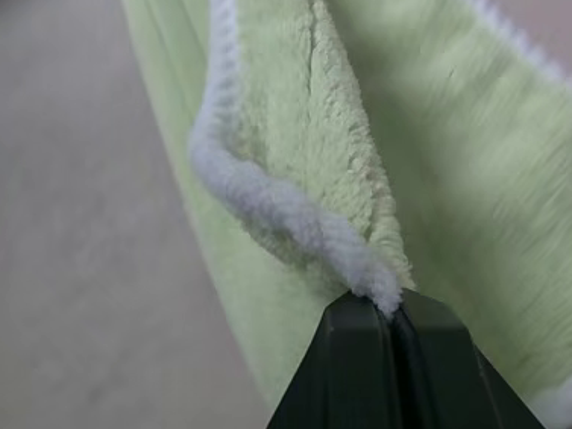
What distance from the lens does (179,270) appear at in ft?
0.62

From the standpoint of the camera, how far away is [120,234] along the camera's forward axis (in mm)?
205

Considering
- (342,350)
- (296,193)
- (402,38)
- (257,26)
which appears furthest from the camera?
(402,38)

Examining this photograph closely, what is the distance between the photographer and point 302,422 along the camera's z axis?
6.5 cm

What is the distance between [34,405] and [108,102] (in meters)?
0.12

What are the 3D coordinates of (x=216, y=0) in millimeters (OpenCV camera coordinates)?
(-17, -53, 154)

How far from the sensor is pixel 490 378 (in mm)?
68

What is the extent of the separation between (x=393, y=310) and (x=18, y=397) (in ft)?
0.47

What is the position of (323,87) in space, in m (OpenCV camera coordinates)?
(0.008, -0.027, 0.127)

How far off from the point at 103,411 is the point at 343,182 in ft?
0.35

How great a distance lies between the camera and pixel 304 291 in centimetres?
11.3

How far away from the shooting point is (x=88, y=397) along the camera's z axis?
17.3cm

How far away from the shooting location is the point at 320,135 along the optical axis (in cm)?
11.6

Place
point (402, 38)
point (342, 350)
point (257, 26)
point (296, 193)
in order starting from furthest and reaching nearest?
point (402, 38) → point (257, 26) → point (296, 193) → point (342, 350)

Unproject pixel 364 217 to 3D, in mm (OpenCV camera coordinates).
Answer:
(13, 1, 98)

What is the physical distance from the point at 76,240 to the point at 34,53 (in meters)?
0.12

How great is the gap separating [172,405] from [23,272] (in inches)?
3.20

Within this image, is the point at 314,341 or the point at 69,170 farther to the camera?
the point at 69,170

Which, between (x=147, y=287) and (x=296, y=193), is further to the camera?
(x=147, y=287)

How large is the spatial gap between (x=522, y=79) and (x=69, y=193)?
0.526 feet

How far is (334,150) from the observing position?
11.2cm

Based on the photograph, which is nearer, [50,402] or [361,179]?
[361,179]

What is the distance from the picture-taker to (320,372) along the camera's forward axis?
0.226 ft
